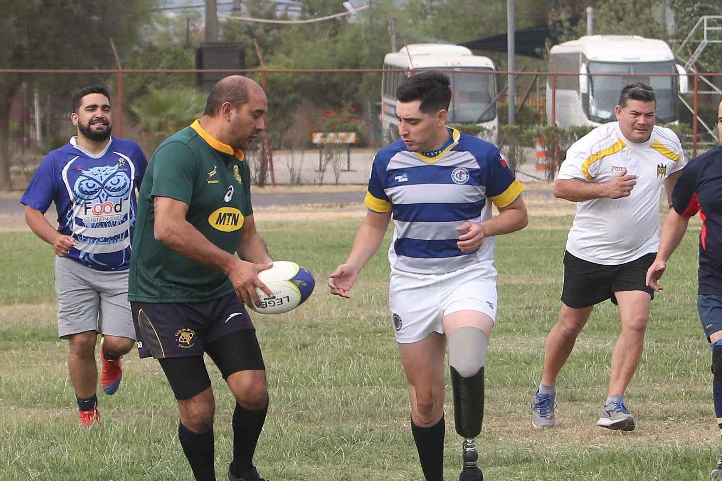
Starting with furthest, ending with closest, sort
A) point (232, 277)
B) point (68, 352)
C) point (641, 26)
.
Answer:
point (641, 26), point (68, 352), point (232, 277)

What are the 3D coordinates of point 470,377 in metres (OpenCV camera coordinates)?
(0.47, 0.59, 6.60)

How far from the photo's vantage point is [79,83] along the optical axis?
38347 millimetres

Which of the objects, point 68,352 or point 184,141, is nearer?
point 184,141

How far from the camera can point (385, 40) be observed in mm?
72124

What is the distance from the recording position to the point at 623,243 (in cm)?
900

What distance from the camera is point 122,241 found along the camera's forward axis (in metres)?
9.30

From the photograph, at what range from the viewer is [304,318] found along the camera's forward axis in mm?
14194

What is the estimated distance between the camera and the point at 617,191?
8709 millimetres

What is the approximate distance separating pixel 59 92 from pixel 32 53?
123cm

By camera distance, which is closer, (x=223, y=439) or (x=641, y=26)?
(x=223, y=439)

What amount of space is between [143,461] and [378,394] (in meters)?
2.38

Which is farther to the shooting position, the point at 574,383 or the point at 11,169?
the point at 11,169

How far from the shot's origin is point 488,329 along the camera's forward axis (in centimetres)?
665

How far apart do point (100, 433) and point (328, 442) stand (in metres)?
1.31

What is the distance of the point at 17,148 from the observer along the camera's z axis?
43199 millimetres

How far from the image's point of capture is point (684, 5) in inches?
2909

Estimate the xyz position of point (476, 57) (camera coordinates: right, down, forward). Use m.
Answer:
(3.36, -5.32, 44.71)

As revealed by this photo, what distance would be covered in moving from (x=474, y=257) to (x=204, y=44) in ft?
99.1

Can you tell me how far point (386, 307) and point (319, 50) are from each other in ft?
187

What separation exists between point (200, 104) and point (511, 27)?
11659 millimetres

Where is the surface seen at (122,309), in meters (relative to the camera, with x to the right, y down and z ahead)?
(-1.43, 0.42, 9.36)

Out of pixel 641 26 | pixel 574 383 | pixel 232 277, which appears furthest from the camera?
pixel 641 26
